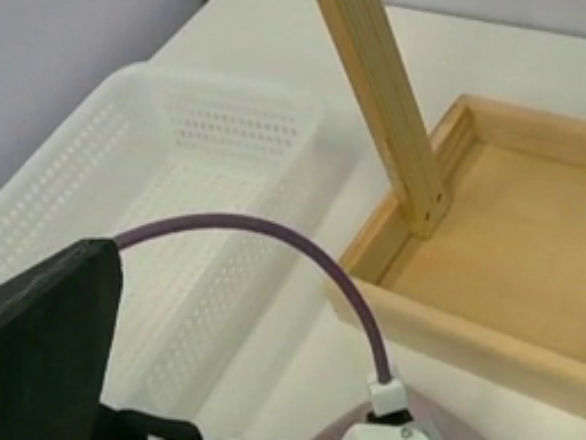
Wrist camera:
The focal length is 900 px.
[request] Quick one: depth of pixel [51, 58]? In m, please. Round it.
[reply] About 1.06 m.
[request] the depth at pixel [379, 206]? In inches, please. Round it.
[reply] About 30 in.
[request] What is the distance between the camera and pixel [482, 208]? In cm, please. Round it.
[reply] About 79 cm.
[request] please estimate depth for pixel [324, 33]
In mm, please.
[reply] About 1035 mm.
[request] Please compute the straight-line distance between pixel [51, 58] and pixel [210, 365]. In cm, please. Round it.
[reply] About 48 cm.
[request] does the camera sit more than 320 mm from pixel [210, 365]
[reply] Yes.
